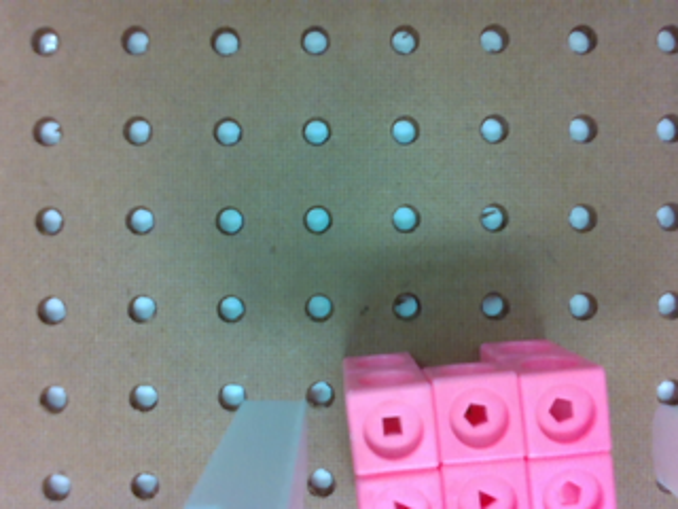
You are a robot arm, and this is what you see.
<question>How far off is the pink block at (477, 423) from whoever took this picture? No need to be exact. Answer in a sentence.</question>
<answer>Relative to the camera, the pink block at (477, 423) sits at a depth of 15 cm.</answer>
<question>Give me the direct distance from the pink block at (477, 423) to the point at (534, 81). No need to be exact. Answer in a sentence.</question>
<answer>Going straight from the pink block at (477, 423) to the point at (534, 81) covers 10 cm.</answer>
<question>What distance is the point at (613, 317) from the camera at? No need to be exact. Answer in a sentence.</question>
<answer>From the lens, the point at (613, 317) is about 19 cm away.</answer>
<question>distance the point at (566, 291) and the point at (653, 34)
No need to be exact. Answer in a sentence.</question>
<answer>The Euclidean distance from the point at (566, 291) to the point at (653, 34) measures 8 cm.</answer>
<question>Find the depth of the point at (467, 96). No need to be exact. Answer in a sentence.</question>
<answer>From the viewpoint of this photo, the point at (467, 96) is 19 cm away.</answer>
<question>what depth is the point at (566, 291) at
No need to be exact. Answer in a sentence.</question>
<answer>The camera depth at the point at (566, 291) is 19 cm.</answer>
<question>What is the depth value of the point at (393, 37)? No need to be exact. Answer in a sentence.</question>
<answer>In this image, the depth of the point at (393, 37) is roughly 19 cm.</answer>
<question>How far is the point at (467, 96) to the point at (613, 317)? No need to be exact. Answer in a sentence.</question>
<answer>In the real scene, the point at (467, 96) and the point at (613, 317) are separated by 8 cm, point to point.</answer>
